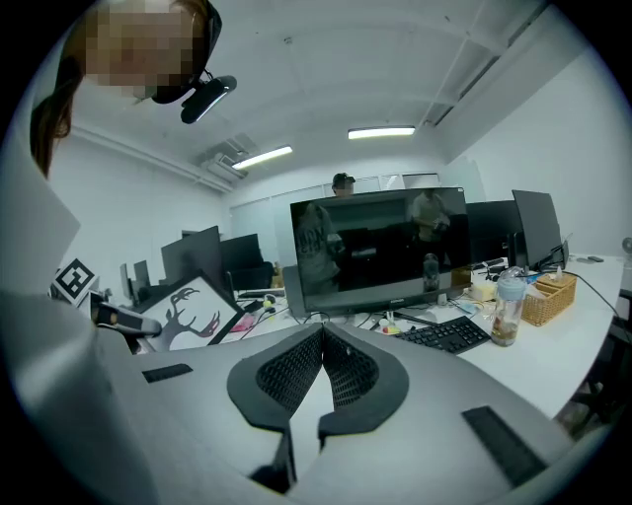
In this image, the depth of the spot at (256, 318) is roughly 68.1 centimetres.
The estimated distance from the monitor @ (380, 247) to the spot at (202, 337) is 49.6 centimetres.
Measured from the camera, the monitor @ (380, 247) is 43.8 centimetres away.
